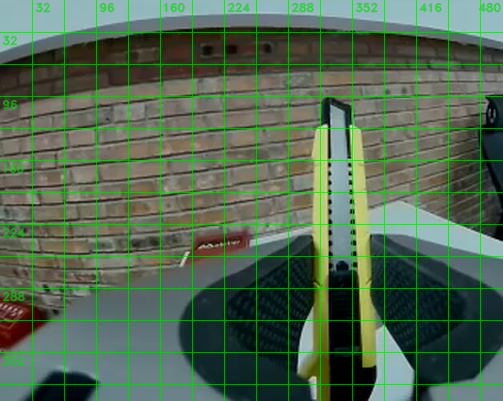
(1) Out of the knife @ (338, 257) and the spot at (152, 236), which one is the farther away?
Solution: The spot at (152, 236)
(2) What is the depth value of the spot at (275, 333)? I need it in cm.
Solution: 9.4 centimeters
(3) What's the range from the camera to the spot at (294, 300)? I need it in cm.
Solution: 10.3 centimeters
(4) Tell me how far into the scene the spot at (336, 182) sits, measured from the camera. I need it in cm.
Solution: 11.1 centimeters
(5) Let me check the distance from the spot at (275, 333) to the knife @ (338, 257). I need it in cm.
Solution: 4.4 centimeters
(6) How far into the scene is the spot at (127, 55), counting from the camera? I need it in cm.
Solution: 63.6 centimeters
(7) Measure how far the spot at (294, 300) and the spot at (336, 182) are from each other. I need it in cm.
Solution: 5.9 centimeters
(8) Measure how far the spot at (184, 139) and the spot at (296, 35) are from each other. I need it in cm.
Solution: 48.5 centimeters
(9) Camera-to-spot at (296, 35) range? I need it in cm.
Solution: 61.3 centimeters
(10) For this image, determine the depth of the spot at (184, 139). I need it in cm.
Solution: 70.9 centimeters
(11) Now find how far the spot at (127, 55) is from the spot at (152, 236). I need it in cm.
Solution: 55.9 centimeters
